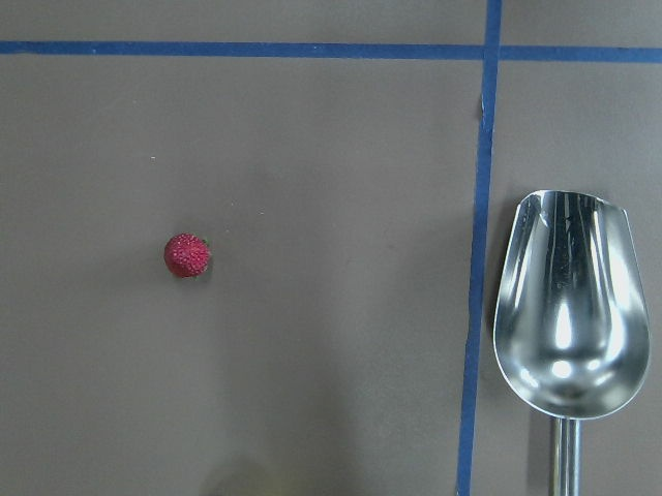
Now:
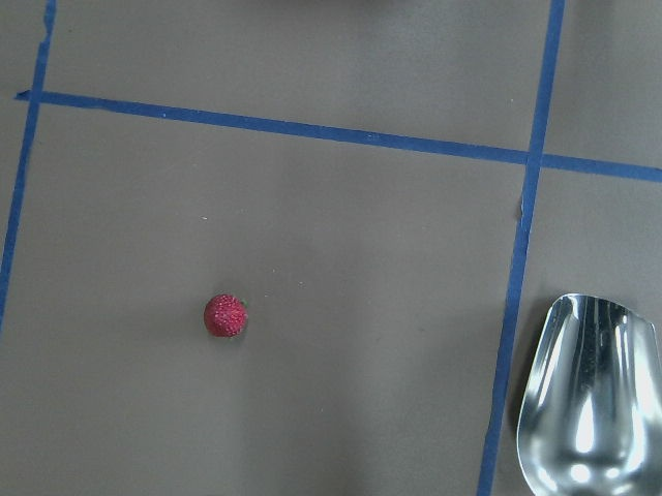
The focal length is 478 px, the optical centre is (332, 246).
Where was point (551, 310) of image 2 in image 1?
[519, 210]
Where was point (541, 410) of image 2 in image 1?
[517, 314]
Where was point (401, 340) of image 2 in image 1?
[371, 259]
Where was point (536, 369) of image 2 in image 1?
[508, 273]
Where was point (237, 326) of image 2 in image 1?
[199, 264]
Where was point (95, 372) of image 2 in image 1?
[64, 329]
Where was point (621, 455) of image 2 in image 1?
[600, 346]
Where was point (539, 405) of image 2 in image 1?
[514, 309]
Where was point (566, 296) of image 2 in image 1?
[534, 193]
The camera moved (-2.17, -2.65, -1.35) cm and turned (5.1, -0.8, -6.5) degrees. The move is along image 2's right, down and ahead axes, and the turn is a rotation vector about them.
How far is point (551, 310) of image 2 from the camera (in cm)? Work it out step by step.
Match in image 1: (519, 210)
Lens distortion: small
With the camera's turn undone = (519, 210) rotated by (-5.1, 0.8, 6.5) degrees = (527, 274)
Disparity in y = 274 - 310 = -36 px
Pixels from centre = 274 - 246 = 28 px
Depth = (focal length * move down - pixels from centre * move ahead) / disparity = (478 * (-2.65) - 28 * (-1.35)) / (-36) = (-1266.7 - (-37.8)) / (-36) = -1228.9 / (-36) = 34.1 cm
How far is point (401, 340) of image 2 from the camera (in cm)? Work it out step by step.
Match in image 1: (371, 259)
Lens distortion: small
With the camera's turn undone = (371, 259) rotated by (-5.1, 0.8, 6.5) degrees = (374, 307)
Disparity in y = 307 - 340 = -33 px
Pixels from centre = 307 - 246 = 61 px
Depth = (focal length * move down - pixels from centre * move ahead) / disparity = (478 * (-2.65) - 61 * (-1.35)) / (-33) = (-1266.7 - (-82.35)) / (-33) = -1184.35 / (-33) = 35.9 cm
